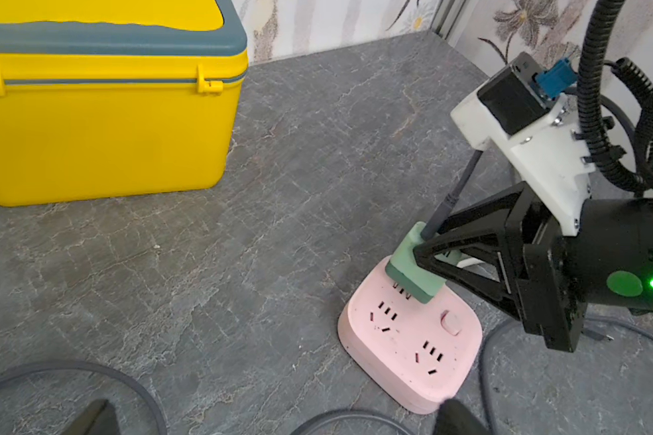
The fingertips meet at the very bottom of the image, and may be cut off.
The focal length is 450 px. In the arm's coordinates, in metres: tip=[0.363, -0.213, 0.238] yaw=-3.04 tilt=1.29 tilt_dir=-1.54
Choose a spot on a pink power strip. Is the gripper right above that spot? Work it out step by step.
Pink power strip: at (412, 343)
Where the gripper would land: below the image
Gap right in the image ~ 0.155 m
Gap up in the image ~ 0.129 m
Image right, in the arm's axes = (cos(yaw), sin(yaw)) = (cos(-3.04), sin(-3.04)) = (-0.995, -0.101)
Image up, in the arm's axes = (-sin(yaw), cos(yaw)) = (0.101, -0.995)
Move = gap right * image right + gap up * image up = 0.155 * (-0.995, -0.101) + 0.129 * (0.101, -0.995) = (-0.141, -0.144) m
Goal = tip + move = (0.363, -0.213) + (-0.141, -0.144) = (0.222, -0.357) m
Length of the move = sqrt((-0.141)**2 + (-0.144)**2) = 0.202 m
Lined up (within 0.02 m)? 0.202 >= 0.02, so no
